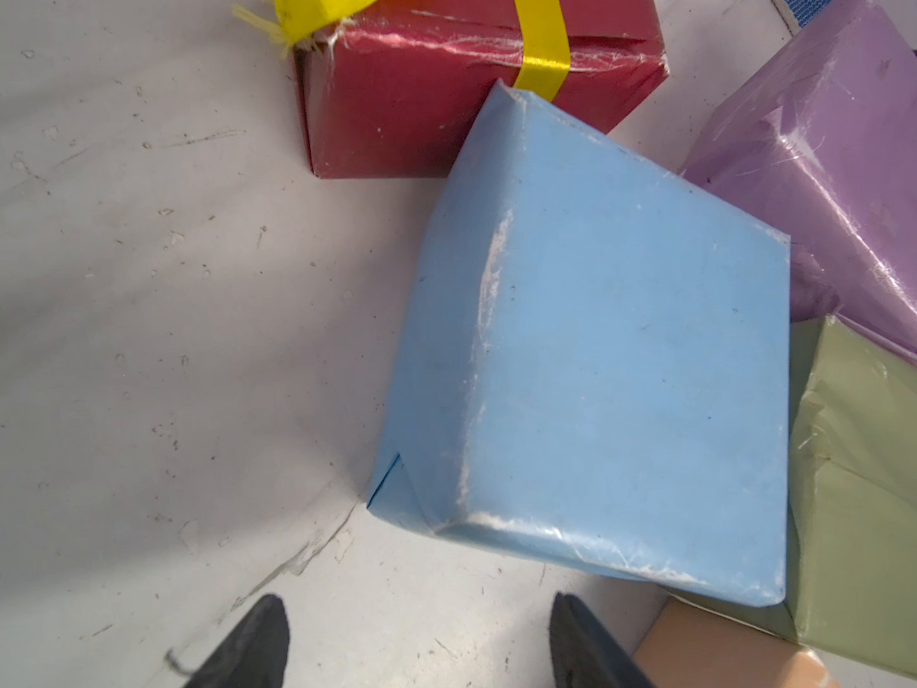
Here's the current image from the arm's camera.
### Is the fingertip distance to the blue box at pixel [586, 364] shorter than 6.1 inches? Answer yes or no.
yes

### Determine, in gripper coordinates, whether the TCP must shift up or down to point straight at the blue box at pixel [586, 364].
up

